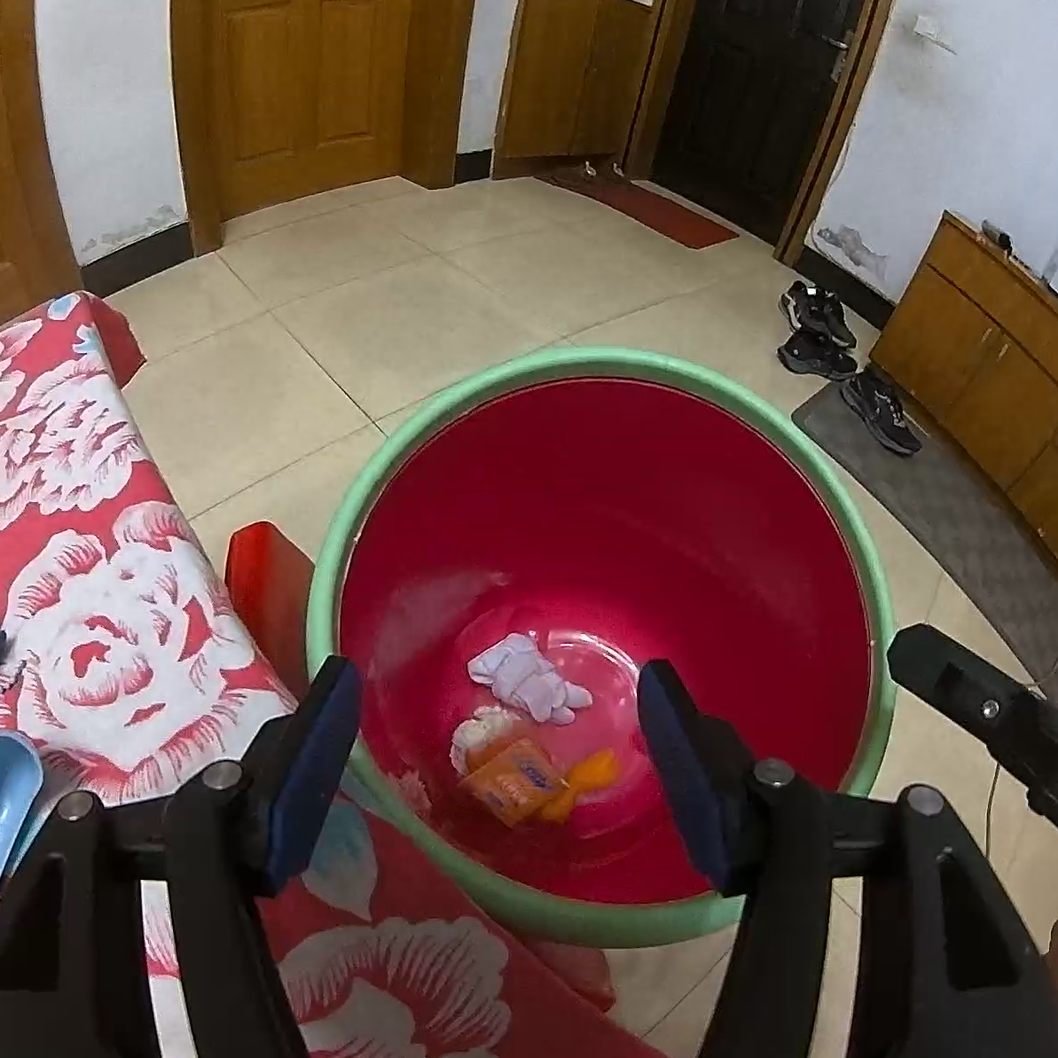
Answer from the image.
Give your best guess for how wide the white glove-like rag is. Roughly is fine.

5 centimeters

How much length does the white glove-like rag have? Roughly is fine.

8 centimeters

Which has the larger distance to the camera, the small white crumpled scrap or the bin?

The small white crumpled scrap

